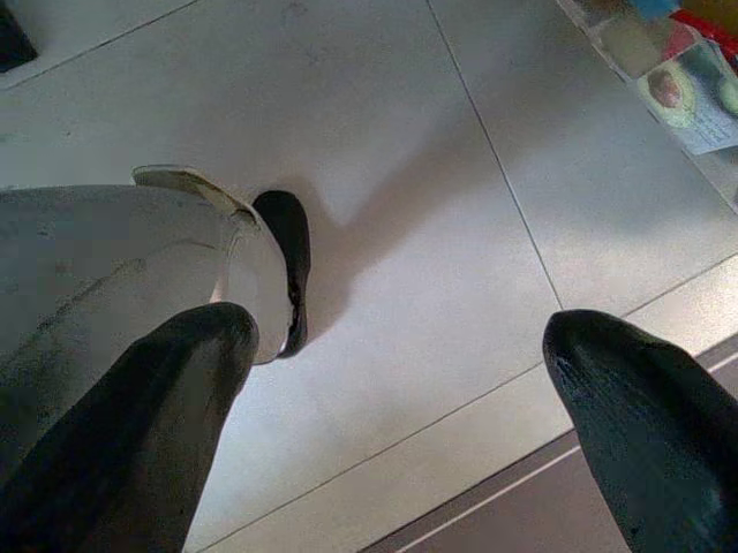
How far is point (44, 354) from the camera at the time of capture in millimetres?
98

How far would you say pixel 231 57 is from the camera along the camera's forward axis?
544 millimetres

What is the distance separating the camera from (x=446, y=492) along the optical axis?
0.621 meters

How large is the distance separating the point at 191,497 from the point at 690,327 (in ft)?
2.346

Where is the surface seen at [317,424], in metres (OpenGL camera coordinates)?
(-0.067, -0.200, -0.612)

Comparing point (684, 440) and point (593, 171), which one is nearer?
point (684, 440)

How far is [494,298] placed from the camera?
60.2 centimetres

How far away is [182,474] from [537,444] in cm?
62.9

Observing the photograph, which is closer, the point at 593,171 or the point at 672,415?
the point at 672,415

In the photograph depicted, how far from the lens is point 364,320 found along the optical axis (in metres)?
0.596

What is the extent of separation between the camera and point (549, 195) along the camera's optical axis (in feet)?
1.951

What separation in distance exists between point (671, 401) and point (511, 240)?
1.806ft

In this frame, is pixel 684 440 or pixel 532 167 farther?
pixel 532 167

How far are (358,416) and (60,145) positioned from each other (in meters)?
0.489

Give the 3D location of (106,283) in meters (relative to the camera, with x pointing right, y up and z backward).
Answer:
(-0.067, -0.003, -0.120)

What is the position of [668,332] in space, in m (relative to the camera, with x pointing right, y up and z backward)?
(0.399, -0.080, -0.619)

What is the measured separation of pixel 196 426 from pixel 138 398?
15 mm

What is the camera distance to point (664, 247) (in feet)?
2.002

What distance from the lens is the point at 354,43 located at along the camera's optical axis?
551 millimetres

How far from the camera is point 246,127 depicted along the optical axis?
55.6cm

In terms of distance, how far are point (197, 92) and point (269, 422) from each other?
1.368 feet
